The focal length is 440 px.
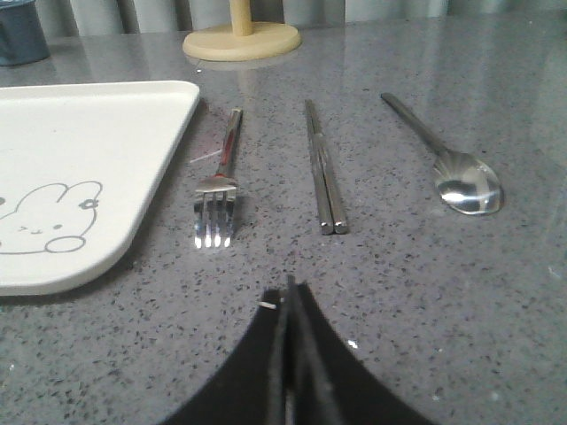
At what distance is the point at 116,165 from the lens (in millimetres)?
301

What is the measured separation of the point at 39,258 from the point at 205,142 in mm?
144

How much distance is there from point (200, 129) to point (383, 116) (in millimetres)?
145

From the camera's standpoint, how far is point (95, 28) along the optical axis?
644 mm

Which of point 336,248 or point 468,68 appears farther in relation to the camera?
point 468,68

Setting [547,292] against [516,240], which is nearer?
[547,292]

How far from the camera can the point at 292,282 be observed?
0.631 ft

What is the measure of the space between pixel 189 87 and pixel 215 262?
231 millimetres

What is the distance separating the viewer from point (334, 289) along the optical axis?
0.641ft

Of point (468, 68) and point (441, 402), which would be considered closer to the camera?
point (441, 402)

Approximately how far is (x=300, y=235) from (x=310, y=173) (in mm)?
64

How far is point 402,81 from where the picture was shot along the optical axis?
0.412 meters

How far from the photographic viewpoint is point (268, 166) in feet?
0.955

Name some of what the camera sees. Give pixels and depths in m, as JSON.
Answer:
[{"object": "fork", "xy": [220, 181], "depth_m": 0.249}]

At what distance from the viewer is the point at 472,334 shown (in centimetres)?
17.2

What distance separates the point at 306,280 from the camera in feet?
0.658

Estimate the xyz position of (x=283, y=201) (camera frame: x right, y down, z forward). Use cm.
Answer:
(0.2, -0.1, 25.5)

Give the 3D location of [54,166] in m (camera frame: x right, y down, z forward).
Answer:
(-0.156, -0.024, 0.303)
